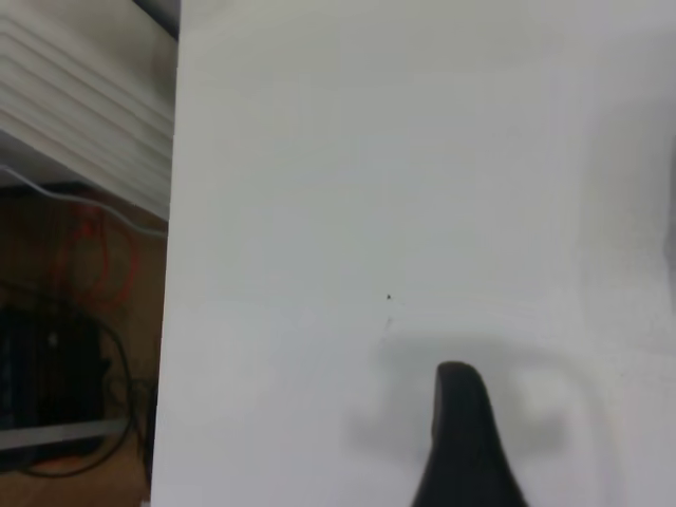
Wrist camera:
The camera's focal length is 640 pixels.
Of the two, the surface at 76,365 and the surface at 216,358, the one nearest the camera is the surface at 216,358.
The surface at 36,200 sits 204.5 cm from the camera.
From the lens, the surface at 428,216 is about 44.5 cm away.
The depth of the surface at 236,154 is 51.7 cm.
